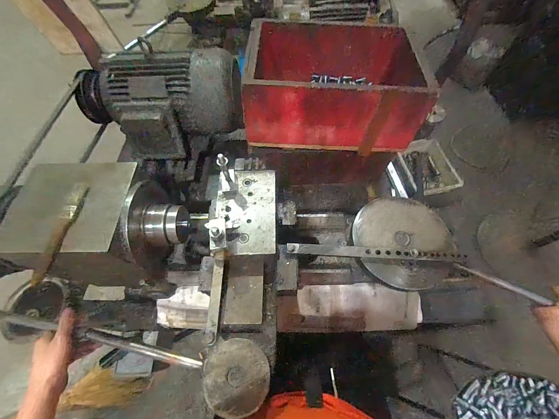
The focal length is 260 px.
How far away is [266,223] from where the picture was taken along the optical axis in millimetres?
476

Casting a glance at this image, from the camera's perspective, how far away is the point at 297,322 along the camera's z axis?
0.574 m

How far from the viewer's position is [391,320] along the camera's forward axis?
573mm

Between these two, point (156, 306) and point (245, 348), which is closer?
point (245, 348)

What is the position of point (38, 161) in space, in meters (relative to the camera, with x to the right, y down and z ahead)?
(-0.463, -0.092, 0.500)

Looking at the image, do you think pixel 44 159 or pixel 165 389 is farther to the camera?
pixel 165 389

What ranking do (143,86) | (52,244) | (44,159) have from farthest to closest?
(143,86)
(44,159)
(52,244)

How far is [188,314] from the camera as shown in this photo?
0.592 meters

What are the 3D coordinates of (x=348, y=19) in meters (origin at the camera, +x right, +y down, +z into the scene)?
(0.218, -0.597, 0.818)

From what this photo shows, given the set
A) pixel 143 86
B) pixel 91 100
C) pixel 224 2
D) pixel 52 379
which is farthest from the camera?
pixel 224 2

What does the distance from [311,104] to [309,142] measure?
93 mm

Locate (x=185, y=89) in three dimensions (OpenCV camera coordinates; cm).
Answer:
(-21.2, -27.0, 58.5)

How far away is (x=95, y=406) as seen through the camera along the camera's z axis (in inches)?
43.72

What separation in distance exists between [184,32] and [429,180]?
47.31 inches

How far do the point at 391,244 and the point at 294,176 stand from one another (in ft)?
1.064

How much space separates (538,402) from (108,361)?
925mm

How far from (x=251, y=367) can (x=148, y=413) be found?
108.4 cm

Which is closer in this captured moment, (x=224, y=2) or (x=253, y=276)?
(x=253, y=276)

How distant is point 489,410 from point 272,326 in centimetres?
51.3

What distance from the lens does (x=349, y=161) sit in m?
0.696

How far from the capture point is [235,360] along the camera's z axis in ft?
1.307

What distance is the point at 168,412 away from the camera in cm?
111.6

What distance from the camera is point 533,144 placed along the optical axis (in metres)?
0.520
